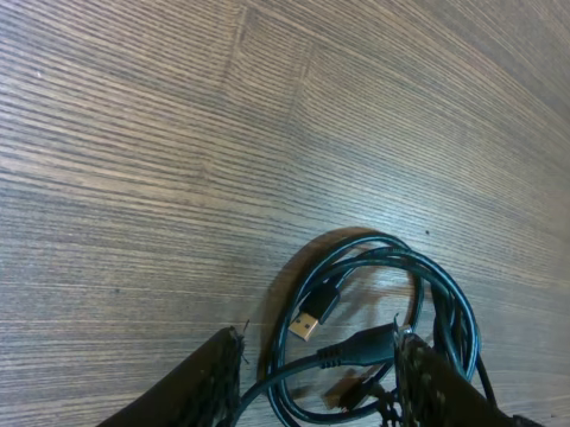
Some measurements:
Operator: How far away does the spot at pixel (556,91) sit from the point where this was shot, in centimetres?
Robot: 30.4 cm
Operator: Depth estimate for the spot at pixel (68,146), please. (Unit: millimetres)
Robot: 154 mm
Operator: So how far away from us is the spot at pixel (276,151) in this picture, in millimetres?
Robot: 194 mm
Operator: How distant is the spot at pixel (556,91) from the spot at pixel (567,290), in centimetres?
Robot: 20.7 cm
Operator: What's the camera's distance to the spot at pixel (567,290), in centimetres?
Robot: 37.3 cm
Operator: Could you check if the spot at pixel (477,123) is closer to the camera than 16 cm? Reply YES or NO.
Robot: NO
